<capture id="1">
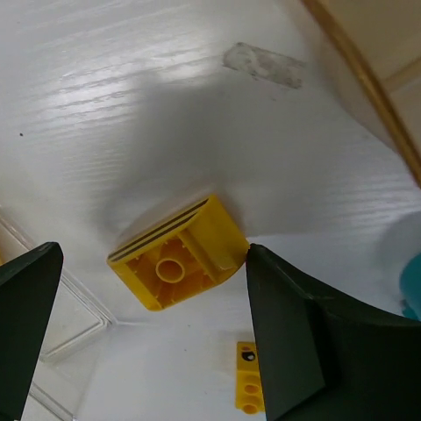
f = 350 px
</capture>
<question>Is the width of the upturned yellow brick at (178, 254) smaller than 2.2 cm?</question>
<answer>no</answer>
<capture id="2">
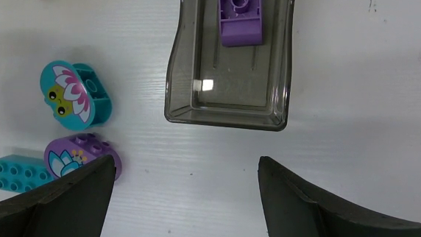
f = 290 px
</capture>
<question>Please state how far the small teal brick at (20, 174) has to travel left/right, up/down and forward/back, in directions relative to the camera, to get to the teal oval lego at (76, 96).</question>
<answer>6.9 cm right, 7.2 cm up and 3.5 cm back</answer>
